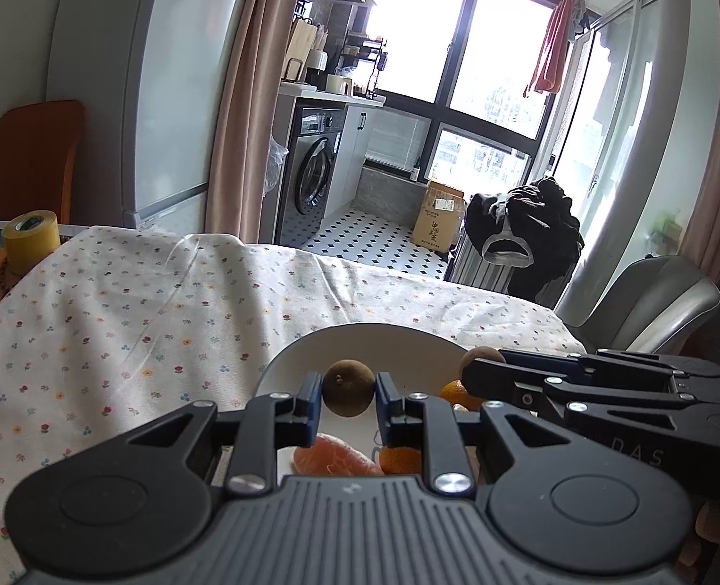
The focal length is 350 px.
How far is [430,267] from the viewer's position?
2246 millimetres

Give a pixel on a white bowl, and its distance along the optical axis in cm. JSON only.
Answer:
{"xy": [297, 360], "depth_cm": 24.3}

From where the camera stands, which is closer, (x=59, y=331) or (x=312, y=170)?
(x=59, y=331)

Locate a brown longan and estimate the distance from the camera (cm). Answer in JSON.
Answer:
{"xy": [348, 387], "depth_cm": 13.0}

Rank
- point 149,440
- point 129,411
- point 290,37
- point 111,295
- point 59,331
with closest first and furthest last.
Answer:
point 149,440 < point 129,411 < point 59,331 < point 111,295 < point 290,37

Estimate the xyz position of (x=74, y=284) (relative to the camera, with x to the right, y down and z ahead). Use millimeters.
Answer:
(-295, -10, 275)

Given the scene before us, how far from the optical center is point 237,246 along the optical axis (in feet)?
1.297

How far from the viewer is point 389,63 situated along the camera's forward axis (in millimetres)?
2334

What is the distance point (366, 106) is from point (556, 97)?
1.353 m

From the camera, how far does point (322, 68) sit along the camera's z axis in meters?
1.790

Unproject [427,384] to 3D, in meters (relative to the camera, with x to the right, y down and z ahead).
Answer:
(0.056, 0.076, 0.281)

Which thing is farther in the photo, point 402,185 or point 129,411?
point 402,185

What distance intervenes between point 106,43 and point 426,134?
7.796 feet

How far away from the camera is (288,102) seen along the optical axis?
4.297 ft

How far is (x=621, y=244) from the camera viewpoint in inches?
39.12

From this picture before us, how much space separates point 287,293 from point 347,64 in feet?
8.654

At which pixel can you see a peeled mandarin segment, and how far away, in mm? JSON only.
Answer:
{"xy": [335, 459], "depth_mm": 190}

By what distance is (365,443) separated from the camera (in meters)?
0.228

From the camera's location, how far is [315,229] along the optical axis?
7.032 ft

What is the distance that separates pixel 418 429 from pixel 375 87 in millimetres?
2783
